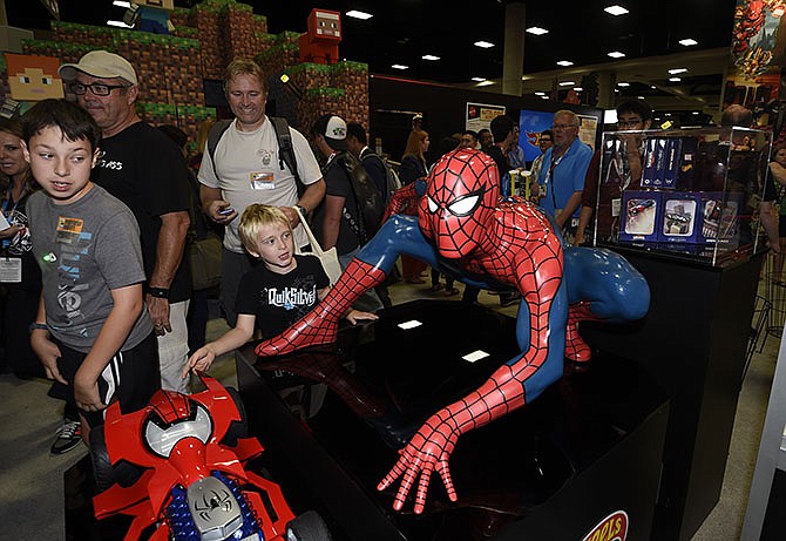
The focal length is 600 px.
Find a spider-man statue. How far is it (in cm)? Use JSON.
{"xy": [492, 265], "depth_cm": 145.5}
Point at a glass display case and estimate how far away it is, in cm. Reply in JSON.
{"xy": [684, 193], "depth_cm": 189.1}
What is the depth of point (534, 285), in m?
1.393
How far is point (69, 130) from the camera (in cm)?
158.2
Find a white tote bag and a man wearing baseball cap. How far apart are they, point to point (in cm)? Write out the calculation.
White tote bag: at (322, 255), depth ≈ 221.5 cm
Man wearing baseball cap: at (143, 191), depth ≈ 205.6 cm
Offset in the image plane ≈ 62.6 cm
Depth offset = 221.5 - 205.6 = 15.9 cm
Total distance = √(offset in the image plane² + depth offset²) = √(62.6² + 15.9²) = 64.6 cm
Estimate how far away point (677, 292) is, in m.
1.808
